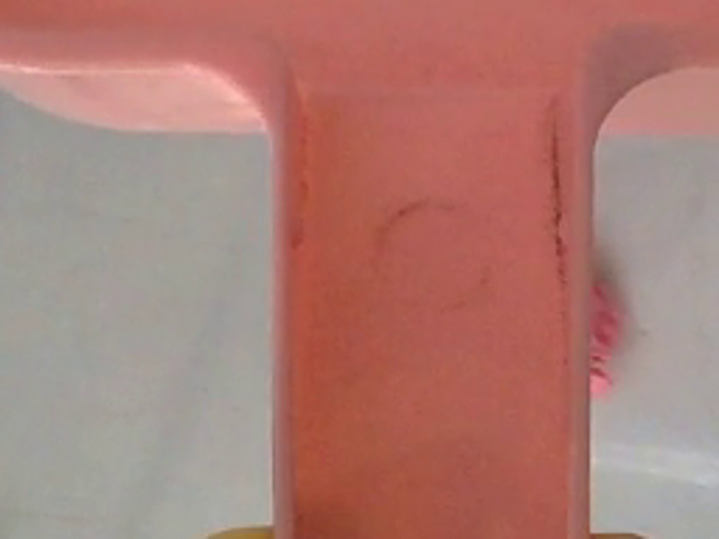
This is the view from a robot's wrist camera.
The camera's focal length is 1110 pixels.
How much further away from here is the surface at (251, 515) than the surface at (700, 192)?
117 mm.
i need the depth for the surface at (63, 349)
468 mm.
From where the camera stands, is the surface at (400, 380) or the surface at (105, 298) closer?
The surface at (400, 380).
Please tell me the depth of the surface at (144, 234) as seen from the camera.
431 mm.
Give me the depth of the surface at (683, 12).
122 mm.
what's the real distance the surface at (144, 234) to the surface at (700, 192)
214 mm.
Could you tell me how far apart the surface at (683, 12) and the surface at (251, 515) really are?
347 mm.
